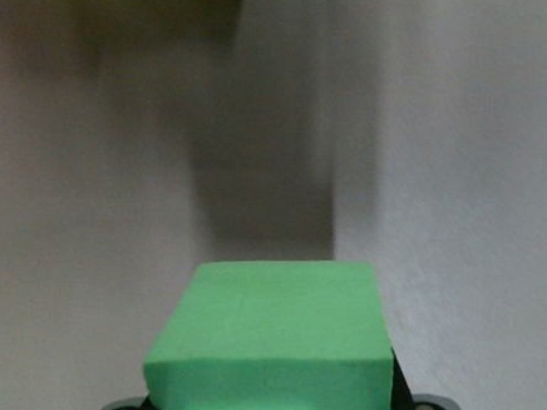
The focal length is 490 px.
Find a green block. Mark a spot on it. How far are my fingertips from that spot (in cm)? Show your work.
Where the fingertips would meet: at (286, 365), depth ~ 16.4 cm
Green block: at (267, 367), depth ~ 11.1 cm
Ahead = object depth - fingertip depth = 11.1 - 16.4 = -5.3 cm
Right of the fingertips ~ -0.1 cm
Down from the fingertips ~ -1.9 cm
Distance = sqrt(ahead**2 + right**2 + down**2) = sqrt((-5.3)**2 + (-0.1)**2 + (-1.9)**2) = 5.6 cm
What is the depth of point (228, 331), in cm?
12.3
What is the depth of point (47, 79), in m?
0.241
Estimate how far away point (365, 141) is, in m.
0.241
